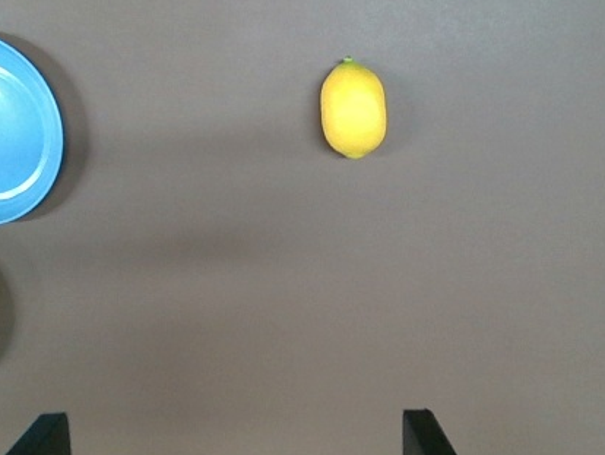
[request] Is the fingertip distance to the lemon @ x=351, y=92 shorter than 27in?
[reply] Yes
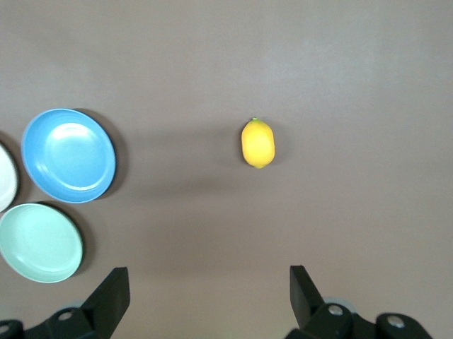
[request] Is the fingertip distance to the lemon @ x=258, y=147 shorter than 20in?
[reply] Yes
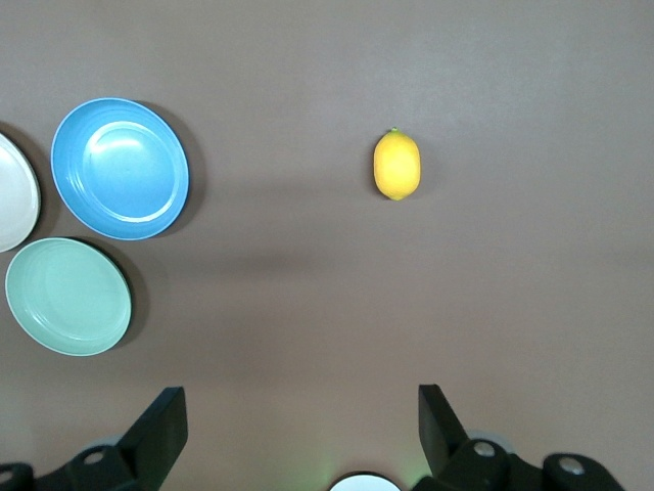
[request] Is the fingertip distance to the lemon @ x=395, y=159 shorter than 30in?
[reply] Yes
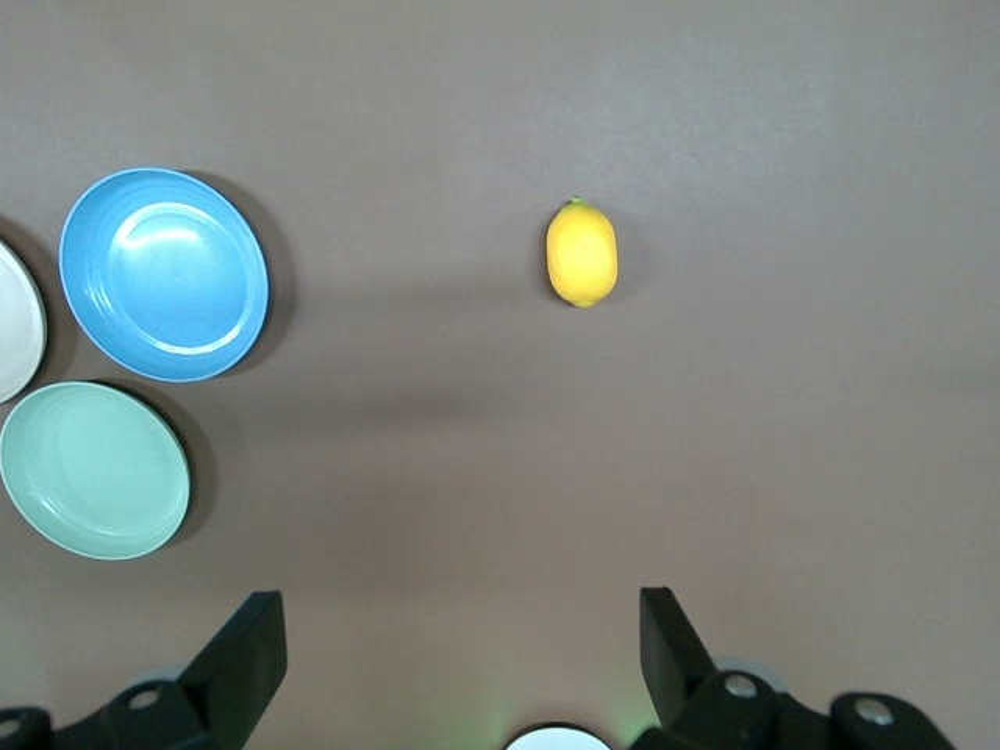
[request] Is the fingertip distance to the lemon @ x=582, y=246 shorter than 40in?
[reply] Yes
